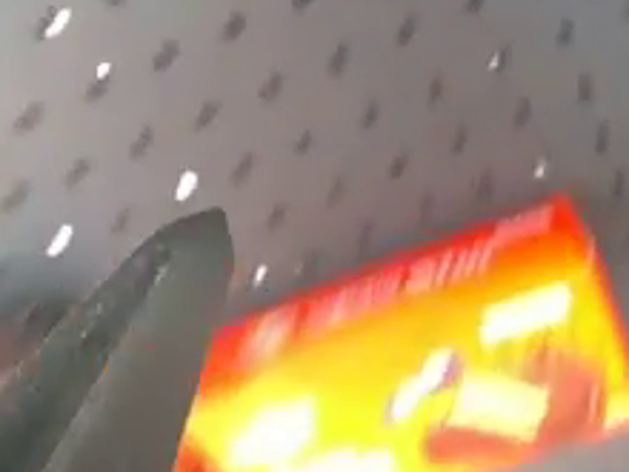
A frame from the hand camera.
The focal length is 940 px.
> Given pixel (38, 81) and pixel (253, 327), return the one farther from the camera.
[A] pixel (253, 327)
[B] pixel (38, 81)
A
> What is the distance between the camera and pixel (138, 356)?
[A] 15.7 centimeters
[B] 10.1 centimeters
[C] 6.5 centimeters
B
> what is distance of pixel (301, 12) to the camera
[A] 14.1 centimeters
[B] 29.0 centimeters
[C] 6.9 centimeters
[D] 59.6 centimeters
B
